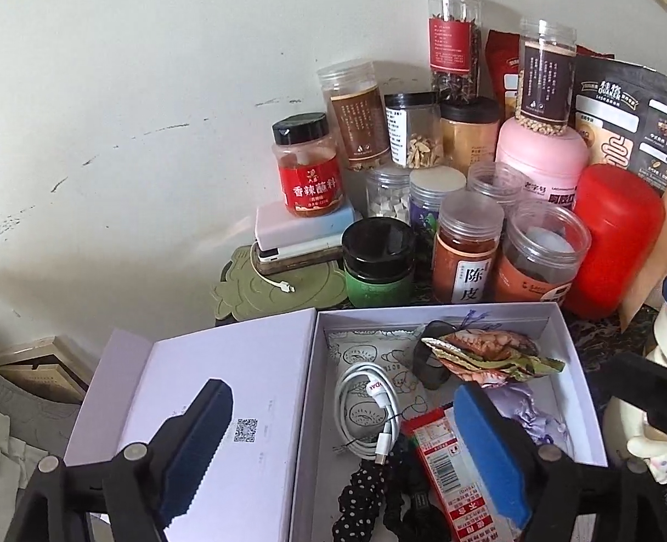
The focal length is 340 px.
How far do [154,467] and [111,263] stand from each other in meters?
0.493

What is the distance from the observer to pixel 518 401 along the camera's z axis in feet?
0.734

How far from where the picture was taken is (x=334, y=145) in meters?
0.354

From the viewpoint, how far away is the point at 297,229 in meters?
0.391

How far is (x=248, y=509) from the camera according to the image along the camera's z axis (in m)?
0.179

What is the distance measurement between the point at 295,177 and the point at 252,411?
0.783 ft

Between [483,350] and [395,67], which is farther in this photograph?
[395,67]

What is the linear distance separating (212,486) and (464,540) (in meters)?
0.193

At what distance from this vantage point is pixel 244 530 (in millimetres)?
168

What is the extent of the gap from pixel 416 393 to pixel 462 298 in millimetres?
114

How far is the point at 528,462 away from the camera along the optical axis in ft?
0.208

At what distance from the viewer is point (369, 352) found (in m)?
0.268

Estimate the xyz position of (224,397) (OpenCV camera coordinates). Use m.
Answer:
(-0.036, 0.041, 0.100)

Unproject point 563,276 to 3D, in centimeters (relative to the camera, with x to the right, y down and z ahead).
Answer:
(20.9, 0.2, 25.5)

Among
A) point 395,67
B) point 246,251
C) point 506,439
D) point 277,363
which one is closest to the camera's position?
point 506,439

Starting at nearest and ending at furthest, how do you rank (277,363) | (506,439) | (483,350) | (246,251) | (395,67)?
(506,439) < (483,350) < (277,363) < (395,67) < (246,251)

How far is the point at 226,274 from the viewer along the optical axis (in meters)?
0.436

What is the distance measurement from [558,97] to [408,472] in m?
0.364

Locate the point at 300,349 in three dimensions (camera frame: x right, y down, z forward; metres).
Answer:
(-0.027, 0.063, 0.267)

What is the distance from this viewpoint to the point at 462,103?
32.7 cm

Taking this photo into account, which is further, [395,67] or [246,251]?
[246,251]

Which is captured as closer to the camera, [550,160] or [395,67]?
[550,160]

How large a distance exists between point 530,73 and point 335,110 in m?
0.205
